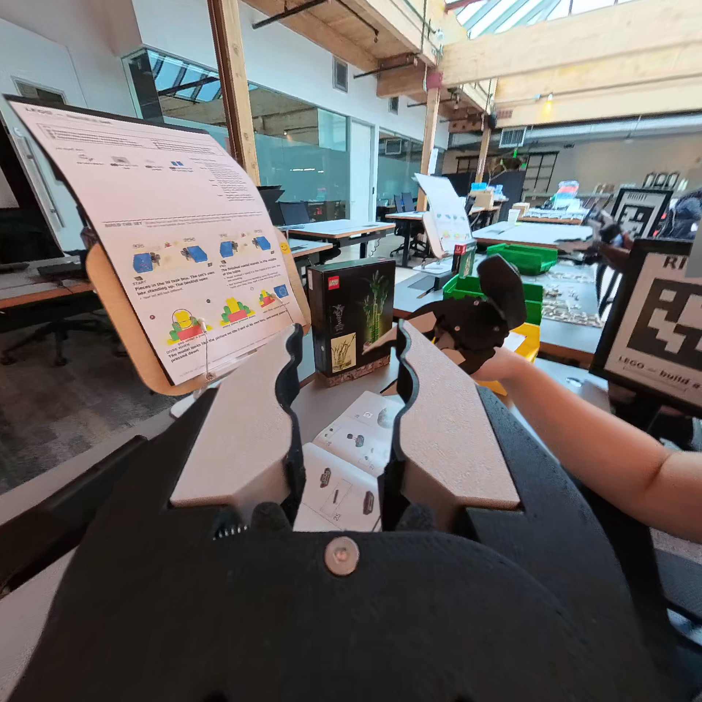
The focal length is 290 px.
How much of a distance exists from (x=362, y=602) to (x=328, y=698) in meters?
0.011

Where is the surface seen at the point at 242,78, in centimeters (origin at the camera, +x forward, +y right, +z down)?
(263.1, -97.2, -243.5)

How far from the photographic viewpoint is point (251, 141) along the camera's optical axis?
2864 mm

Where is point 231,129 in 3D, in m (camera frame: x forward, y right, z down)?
(2.772, -1.123, -2.083)

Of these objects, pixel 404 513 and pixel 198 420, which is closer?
pixel 404 513

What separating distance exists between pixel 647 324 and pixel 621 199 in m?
1.351

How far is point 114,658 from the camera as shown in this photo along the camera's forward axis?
0.040 meters

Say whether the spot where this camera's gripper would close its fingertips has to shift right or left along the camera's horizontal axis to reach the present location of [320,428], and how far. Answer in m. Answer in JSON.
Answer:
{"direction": "left", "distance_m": 0.057}

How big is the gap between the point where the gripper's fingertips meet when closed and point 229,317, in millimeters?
414

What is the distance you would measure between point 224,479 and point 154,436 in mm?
588

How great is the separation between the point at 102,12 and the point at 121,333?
16.512ft

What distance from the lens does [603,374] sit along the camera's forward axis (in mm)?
687

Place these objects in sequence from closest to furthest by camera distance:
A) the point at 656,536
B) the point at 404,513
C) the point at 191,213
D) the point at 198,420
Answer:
the point at 404,513
the point at 198,420
the point at 191,213
the point at 656,536

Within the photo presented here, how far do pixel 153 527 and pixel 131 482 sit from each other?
0.014 meters

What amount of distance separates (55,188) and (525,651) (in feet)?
14.871

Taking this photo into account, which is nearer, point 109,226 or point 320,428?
point 109,226

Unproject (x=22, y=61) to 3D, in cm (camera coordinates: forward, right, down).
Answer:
(268.1, -299.4, -263.8)

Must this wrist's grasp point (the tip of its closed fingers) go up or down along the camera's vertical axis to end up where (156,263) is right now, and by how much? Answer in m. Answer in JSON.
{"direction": "up", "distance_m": 0.112}

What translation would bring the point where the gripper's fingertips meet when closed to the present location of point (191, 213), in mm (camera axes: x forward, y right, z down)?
(315, -253, -204)

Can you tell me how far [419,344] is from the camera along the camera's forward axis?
11.4 cm

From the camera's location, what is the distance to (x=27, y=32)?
8.829 feet

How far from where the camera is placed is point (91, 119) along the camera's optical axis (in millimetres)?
437

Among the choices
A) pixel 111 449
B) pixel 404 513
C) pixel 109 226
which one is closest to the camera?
pixel 404 513

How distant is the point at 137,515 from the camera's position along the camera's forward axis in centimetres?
6.0

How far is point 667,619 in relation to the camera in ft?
0.974

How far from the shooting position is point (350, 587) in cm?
4.7
